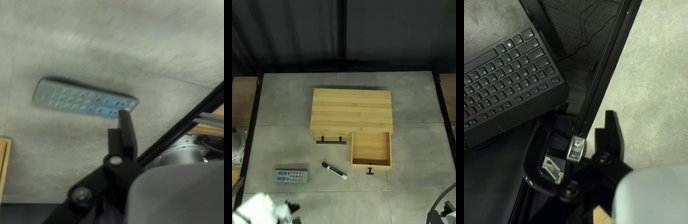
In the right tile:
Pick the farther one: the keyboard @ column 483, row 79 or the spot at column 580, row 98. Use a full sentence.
Given the keyboard @ column 483, row 79 and the spot at column 580, row 98, the farther one from the lens is the spot at column 580, row 98.
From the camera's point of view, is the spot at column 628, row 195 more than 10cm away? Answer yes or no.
no
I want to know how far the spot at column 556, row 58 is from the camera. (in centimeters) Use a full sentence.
The depth of the spot at column 556, row 58 is 116.8cm.
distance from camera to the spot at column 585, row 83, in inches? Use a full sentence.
In this image, the depth of the spot at column 585, row 83 is roughly 48.1in.
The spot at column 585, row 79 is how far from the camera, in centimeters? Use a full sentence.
The distance between the lens and the spot at column 585, row 79 is 121.1cm.
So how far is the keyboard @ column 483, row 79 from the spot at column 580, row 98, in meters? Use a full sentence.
The distance from the keyboard @ column 483, row 79 to the spot at column 580, row 98 is 0.830m.
